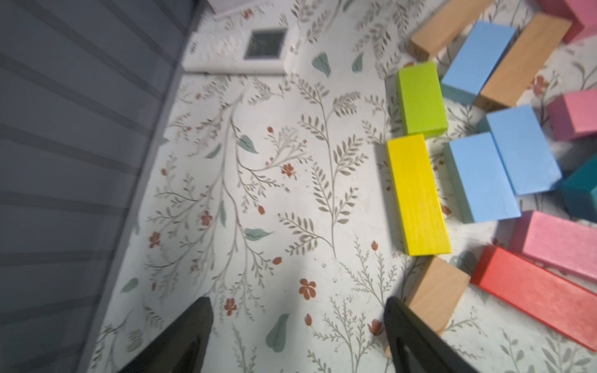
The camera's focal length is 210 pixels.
Moving the center of a region of interest from the plain tan block at <546, 30> over to the yellow block at <426, 237>, is the horizontal move to the left or right?
[A] right [B] left
[B]
Would the horizontal pixel coordinate of the centre be smaller than that of the yellow block at <426, 237>?
[A] yes [B] no
[A]
With col = 1 - int(2 * x / width), which index would the plain tan block at <546, 30> get, column 1 or column 0?
[A] column 1 [B] column 0
[B]
If someone viewed this photo upside down, would the pink block at <546, 229> look higher than the plain tan block at <546, 30> to them?
[A] yes [B] no
[A]
In the camera's view, shifting the gripper which way, right or left, would narrow the sideways gap to the pink block at <546, 229>?
[A] right [B] left
[A]
